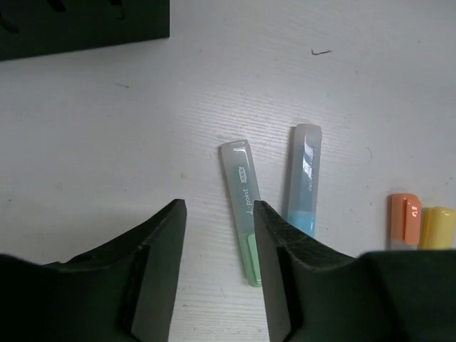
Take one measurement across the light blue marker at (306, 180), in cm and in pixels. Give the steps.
Physical size ≈ 2.3 cm
Opposite edges: (291, 179), (318, 181)
Apparent size = sqrt((318 - 291)^2 + (181 - 179)^2) = 27 px
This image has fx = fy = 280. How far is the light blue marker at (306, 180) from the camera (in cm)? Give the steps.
Distance from the camera = focal length * physical size / apparent size = 280 * 2.3 / 27 = 23.9 cm
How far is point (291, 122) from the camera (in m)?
0.239
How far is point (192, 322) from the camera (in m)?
0.218
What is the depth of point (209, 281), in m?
0.222
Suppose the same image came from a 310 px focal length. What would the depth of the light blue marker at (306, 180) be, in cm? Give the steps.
Distance from the camera = focal length * physical size / apparent size = 310 * 2.3 / 27 = 26.4 cm
